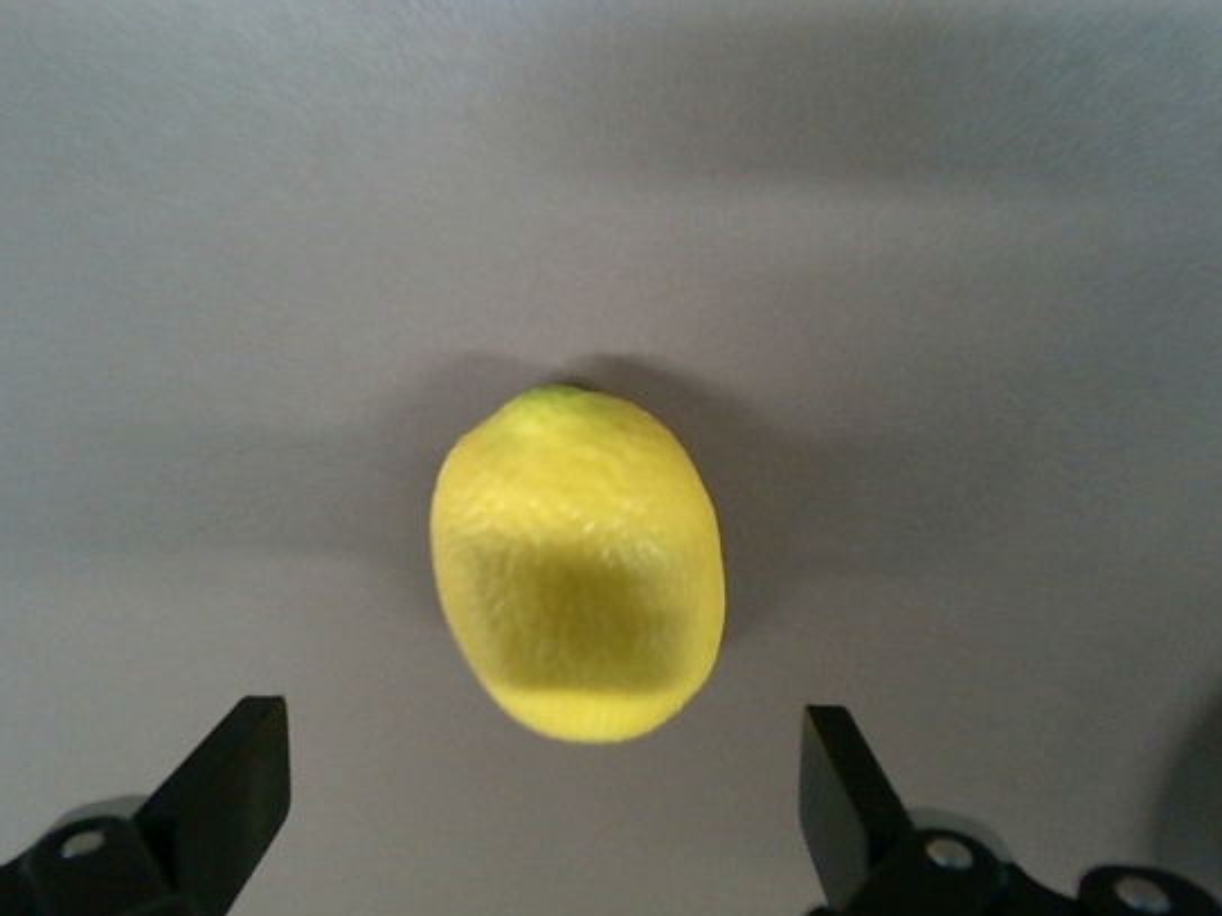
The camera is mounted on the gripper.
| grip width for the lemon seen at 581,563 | 6 cm |
